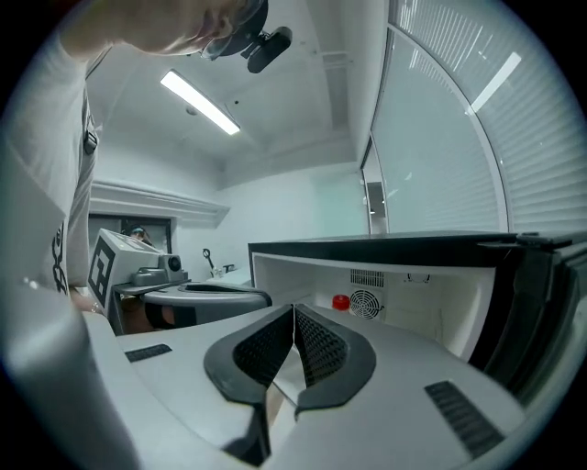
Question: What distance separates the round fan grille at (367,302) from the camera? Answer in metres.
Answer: About 0.300 metres.

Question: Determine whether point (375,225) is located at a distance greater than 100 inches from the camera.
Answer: No.

